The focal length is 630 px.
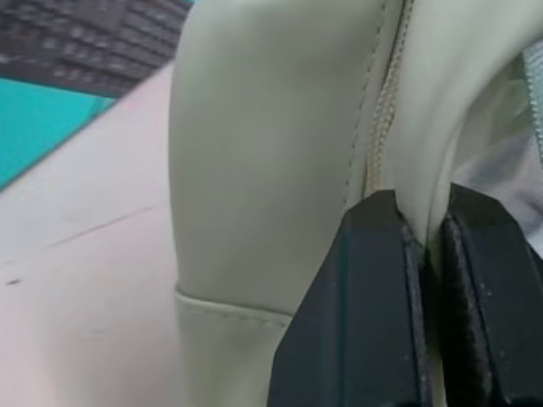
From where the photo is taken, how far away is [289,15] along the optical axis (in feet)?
0.350

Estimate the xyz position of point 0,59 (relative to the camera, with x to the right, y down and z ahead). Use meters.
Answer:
(-0.126, -0.068, 0.314)

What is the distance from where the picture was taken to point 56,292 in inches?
10.55

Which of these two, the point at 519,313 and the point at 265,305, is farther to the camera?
the point at 265,305

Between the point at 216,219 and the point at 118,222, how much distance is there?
0.603 ft

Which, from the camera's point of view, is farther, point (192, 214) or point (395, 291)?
point (192, 214)

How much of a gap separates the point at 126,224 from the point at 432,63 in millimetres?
238

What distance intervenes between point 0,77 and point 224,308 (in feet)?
0.749

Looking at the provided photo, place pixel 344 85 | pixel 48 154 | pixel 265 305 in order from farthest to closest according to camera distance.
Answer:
pixel 48 154, pixel 265 305, pixel 344 85

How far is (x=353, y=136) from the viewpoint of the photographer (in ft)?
0.359

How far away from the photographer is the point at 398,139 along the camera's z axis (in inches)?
3.43

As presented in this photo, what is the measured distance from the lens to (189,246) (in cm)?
13.9

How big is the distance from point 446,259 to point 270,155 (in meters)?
0.051

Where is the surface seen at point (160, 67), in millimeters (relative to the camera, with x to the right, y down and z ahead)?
(-74, -94, 443)

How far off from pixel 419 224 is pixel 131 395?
16.7cm

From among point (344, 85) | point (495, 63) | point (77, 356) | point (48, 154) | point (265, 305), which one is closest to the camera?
point (495, 63)

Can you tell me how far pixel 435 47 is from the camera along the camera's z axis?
86 mm

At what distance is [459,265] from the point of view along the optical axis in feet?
0.231

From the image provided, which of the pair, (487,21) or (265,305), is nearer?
(487,21)

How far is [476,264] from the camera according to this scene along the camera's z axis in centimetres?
6.9

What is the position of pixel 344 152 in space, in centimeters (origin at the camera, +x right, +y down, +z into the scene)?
(1.3, -0.9, 11.2)

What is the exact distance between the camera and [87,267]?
28.1 centimetres

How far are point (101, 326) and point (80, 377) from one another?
0.082 feet
